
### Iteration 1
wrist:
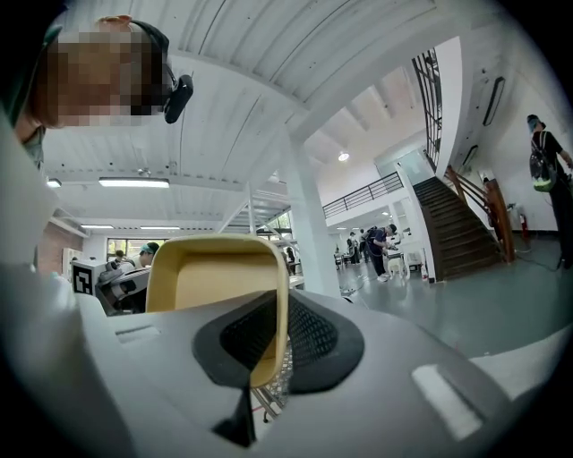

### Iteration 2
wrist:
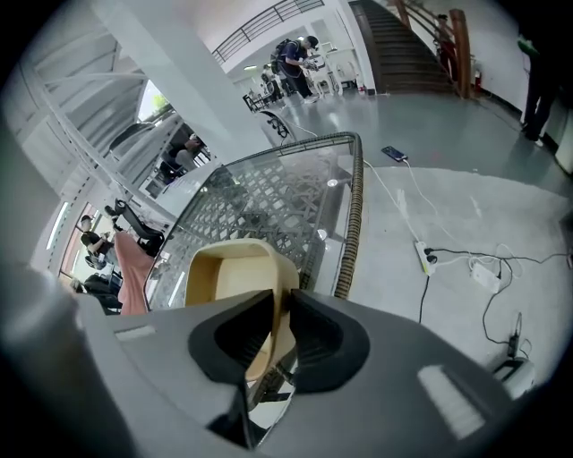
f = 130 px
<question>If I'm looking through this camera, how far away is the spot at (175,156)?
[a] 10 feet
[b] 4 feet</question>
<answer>[b] 4 feet</answer>
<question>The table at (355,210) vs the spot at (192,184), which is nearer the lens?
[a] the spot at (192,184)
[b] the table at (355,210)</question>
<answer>[b] the table at (355,210)</answer>
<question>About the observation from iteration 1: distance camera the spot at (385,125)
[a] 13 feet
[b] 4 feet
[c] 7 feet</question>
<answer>[a] 13 feet</answer>
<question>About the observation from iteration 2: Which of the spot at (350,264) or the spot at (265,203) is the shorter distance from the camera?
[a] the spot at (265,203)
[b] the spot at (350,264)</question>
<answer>[b] the spot at (350,264)</answer>
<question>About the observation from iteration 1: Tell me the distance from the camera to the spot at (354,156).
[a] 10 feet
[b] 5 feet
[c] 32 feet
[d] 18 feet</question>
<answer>[d] 18 feet</answer>
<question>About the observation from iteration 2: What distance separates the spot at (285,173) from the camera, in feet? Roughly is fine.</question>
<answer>1 foot</answer>
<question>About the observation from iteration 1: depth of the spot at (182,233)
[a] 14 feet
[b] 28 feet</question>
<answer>[a] 14 feet</answer>
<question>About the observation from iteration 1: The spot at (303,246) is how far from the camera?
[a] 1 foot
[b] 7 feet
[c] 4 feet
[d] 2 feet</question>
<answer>[c] 4 feet</answer>
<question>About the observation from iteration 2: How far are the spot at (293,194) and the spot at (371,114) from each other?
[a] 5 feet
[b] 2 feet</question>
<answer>[a] 5 feet</answer>
